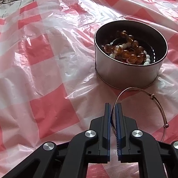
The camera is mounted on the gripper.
### What's the range from the camera to the plastic sheet near 24,66, in millimeters?
188

### Give the depth of the point at 57,62 relative to the camera. (in millimeters)
195

### What is the Euclidean distance between the point at 11,105 and the point at 12,133, in millimeters?
37

### What's the distance to the tin near 130,71 from the camera position, in millimeters?
141

